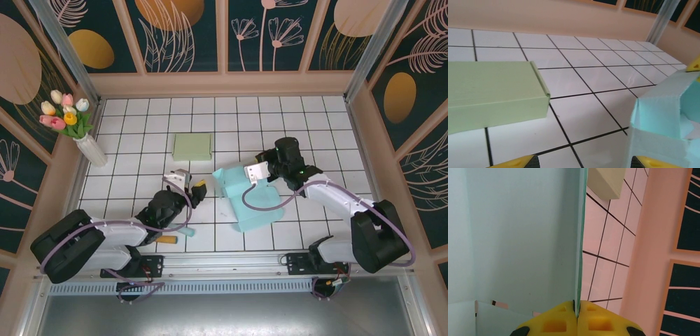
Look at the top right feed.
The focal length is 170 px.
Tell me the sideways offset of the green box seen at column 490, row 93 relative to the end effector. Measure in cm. 12.2 cm left
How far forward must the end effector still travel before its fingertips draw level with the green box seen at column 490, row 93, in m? 0.130 m
